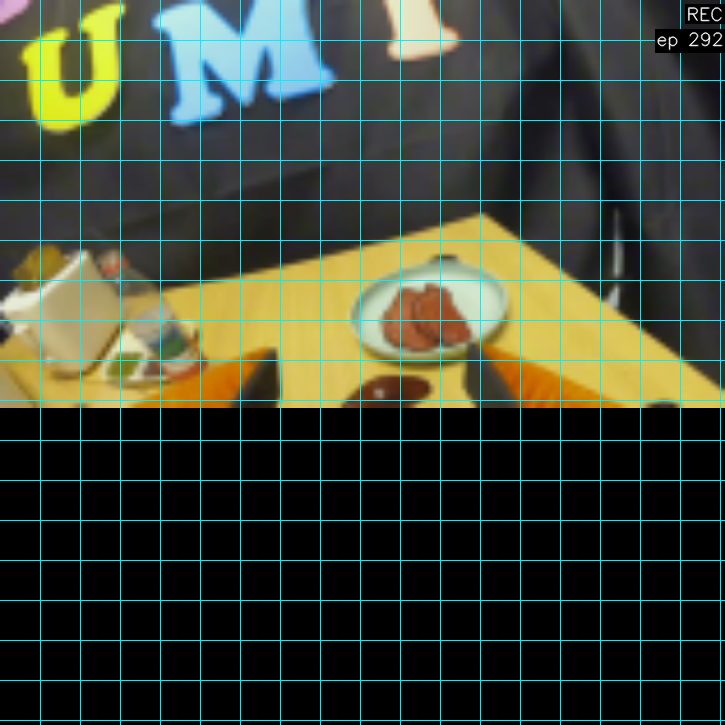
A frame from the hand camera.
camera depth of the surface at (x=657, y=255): 54.6 cm
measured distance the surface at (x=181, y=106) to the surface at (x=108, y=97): 20.5 cm
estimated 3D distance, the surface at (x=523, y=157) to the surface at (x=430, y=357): 57.0 cm
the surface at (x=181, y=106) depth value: 71.6 cm
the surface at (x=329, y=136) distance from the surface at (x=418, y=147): 18.5 cm
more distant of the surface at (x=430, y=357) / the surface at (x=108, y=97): the surface at (x=108, y=97)
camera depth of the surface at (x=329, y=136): 75.3 cm
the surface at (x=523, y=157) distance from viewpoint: 75.8 cm
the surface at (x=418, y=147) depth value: 76.3 cm
